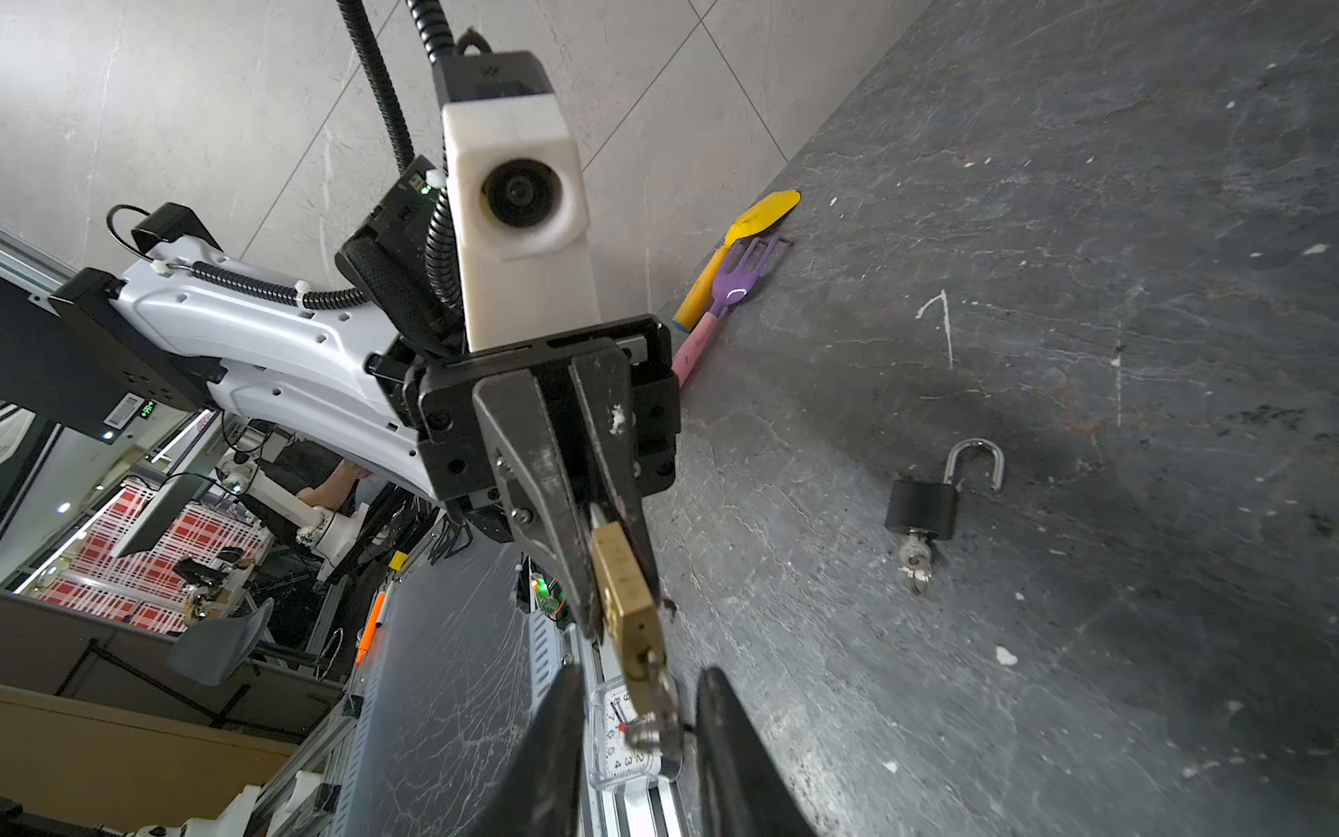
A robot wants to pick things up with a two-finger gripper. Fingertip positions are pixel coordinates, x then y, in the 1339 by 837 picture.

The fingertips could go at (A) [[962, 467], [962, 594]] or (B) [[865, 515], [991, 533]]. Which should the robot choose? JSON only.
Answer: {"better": "B", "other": "slips"}

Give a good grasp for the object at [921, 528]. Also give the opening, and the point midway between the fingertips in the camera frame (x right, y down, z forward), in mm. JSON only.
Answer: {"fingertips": [[879, 500], [980, 512]], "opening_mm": 53, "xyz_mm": [164, 47, 268]}

